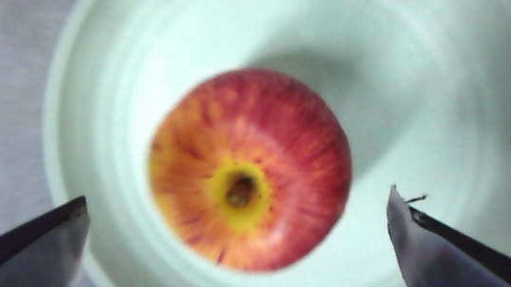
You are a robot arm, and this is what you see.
- If the plate at [122, 71] were pushed to the left in the image, would it end up nearer the photo's centre?
= no
- Which half of the photo should I crop off to keep the part of the plate at [122, 71], right or left?
= right
